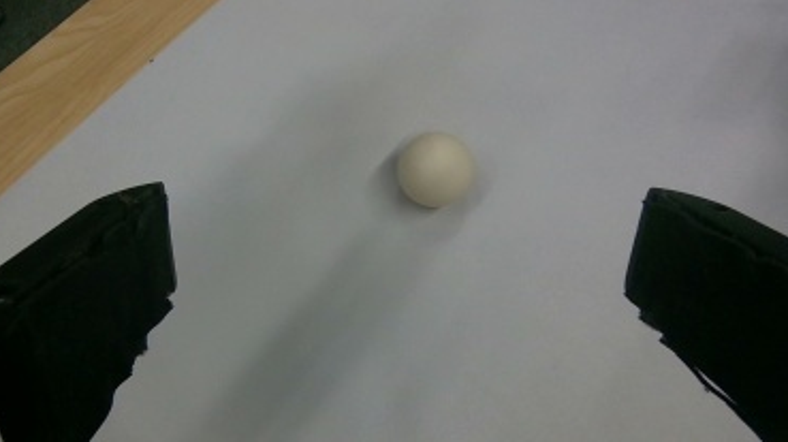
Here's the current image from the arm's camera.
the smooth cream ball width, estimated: 3.7 centimeters
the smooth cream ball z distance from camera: 23.2 centimeters
